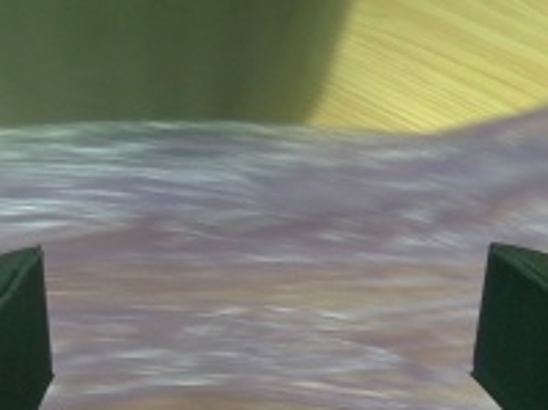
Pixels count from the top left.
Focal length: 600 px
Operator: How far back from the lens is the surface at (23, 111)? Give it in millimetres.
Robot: 179 millimetres.
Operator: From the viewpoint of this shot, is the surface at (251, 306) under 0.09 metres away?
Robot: No.
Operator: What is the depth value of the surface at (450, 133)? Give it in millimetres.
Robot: 215 millimetres.
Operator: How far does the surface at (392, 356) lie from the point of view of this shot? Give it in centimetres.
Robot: 15 centimetres.
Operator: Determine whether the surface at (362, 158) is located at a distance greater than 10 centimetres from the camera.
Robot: Yes.
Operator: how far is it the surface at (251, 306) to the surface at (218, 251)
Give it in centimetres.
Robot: 2 centimetres.
